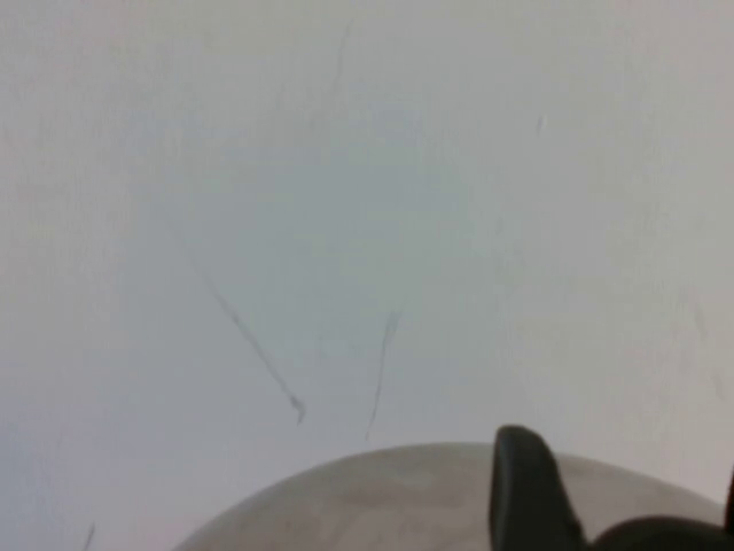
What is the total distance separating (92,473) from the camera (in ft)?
1.219

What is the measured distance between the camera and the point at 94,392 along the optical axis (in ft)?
1.197

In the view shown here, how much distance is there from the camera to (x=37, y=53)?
1.106 ft

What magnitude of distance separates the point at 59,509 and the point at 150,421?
0.070 metres

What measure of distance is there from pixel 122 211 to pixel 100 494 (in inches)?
5.92

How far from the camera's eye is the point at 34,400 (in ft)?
1.211

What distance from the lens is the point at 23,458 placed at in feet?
1.240

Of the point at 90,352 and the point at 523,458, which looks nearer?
the point at 523,458

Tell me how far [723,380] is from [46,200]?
0.352 meters

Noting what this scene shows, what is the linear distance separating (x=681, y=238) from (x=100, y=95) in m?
0.295

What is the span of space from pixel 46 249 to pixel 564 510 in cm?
32.6

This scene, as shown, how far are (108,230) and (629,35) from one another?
27.9cm

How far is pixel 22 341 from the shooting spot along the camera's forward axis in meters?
0.364

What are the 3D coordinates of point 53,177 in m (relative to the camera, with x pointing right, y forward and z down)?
(-0.155, 0.348, -0.056)

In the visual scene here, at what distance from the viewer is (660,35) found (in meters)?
0.350

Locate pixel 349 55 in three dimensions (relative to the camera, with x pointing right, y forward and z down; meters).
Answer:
(-0.008, 0.346, -0.116)

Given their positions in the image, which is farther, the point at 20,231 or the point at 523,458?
the point at 20,231

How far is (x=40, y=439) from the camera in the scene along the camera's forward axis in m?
0.373

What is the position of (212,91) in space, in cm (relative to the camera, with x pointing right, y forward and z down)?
(-7.5, 34.4, -9.8)

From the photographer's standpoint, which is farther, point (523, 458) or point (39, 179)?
point (39, 179)

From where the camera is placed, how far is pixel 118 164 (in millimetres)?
349
